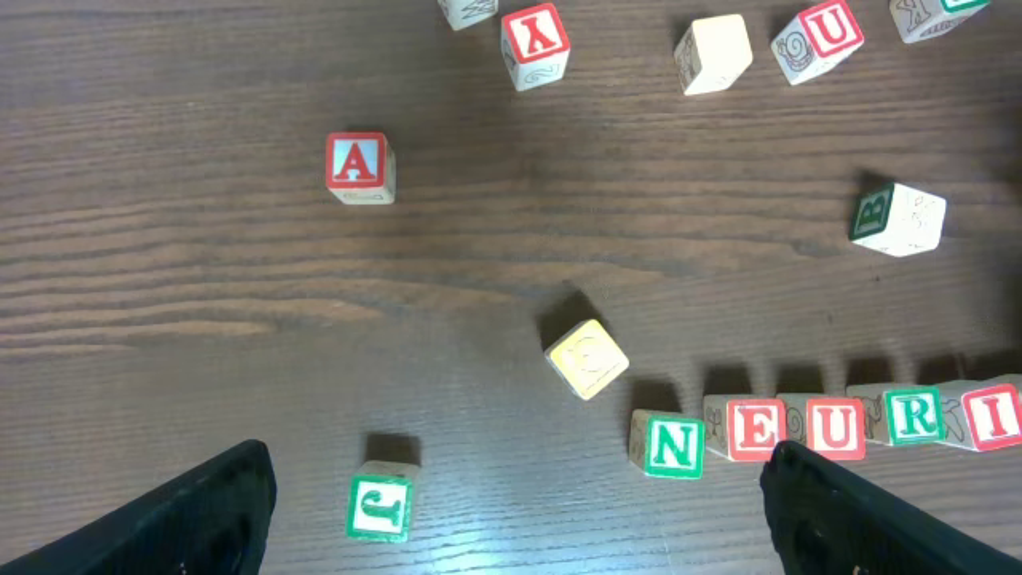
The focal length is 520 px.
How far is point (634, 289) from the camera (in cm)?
29.7
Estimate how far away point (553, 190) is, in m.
0.300
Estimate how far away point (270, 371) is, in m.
0.282
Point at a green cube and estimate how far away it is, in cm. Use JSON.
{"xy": [380, 507], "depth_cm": 24.8}
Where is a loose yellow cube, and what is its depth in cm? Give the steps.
Position in the image: (586, 355)
Edges: (567, 334), (608, 384)
Apparent span = √((608 − 567)² + (384 − 334)²) = 65 px
Actual span ≈ 3.3 cm
Distance from the camera = focal length × actual span ÷ apparent span = 520 × 3.3 ÷ 65 = 26.4 cm
